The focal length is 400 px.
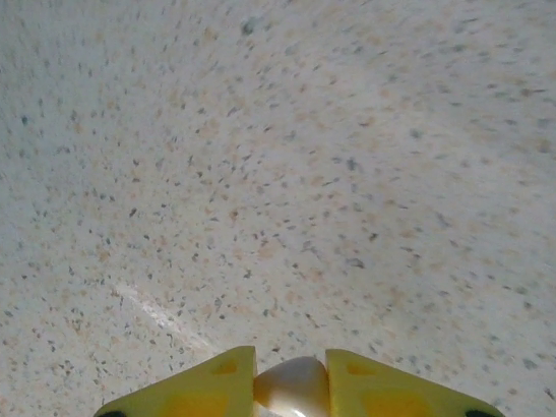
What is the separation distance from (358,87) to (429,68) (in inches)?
1.07

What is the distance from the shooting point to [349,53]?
158 millimetres

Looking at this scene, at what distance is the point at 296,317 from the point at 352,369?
0.267ft

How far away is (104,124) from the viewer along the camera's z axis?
182 millimetres

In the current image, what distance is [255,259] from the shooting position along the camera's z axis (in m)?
0.163

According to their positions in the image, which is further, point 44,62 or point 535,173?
point 44,62

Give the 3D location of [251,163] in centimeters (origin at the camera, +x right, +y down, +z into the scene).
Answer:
(-1.1, -1.9, 16.5)

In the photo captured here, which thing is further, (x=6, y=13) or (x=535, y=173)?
(x=6, y=13)

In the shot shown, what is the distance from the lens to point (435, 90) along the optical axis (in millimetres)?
150

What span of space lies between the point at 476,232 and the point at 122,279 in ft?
0.485

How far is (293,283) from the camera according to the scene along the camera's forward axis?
0.159m

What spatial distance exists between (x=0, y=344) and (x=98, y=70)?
0.139 meters

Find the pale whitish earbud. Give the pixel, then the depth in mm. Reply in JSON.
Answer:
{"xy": [299, 392], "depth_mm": 79}

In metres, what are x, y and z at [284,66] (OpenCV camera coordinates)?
(0.003, -0.058, 0.164)

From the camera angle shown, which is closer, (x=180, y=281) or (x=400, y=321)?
(x=400, y=321)

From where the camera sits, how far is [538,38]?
142 mm

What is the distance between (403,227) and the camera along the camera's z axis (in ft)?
0.494

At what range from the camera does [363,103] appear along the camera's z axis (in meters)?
0.156
